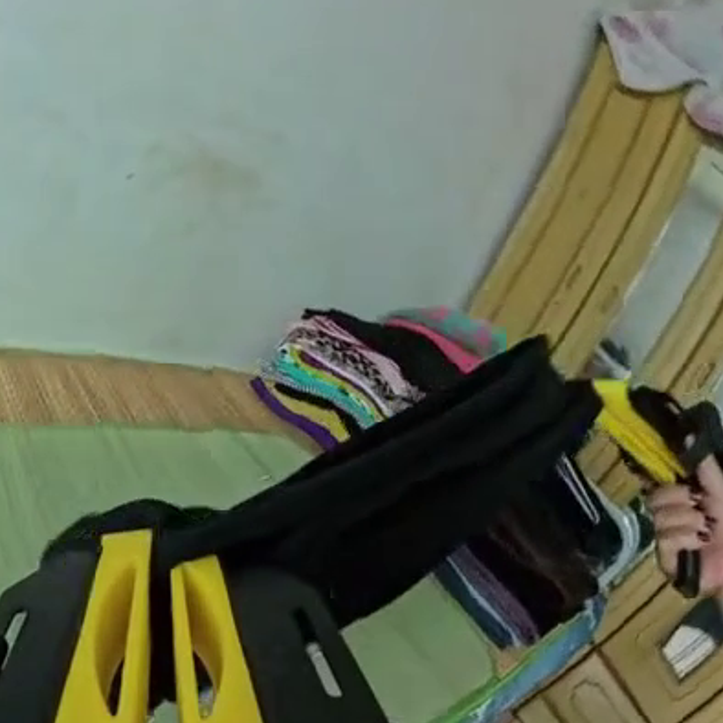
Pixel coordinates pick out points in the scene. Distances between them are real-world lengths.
Say how far point column 276, row 316 is from point column 494, row 232. -> 3.0ft.
Quick one: depth of point column 426, row 301? -> 6.1ft.
Which is farther out, point column 435, row 615 or point column 529, row 164? -> Point column 529, row 164.
Any idea how far point column 485, row 287 is from point column 10, row 492? -> 5.7ft.
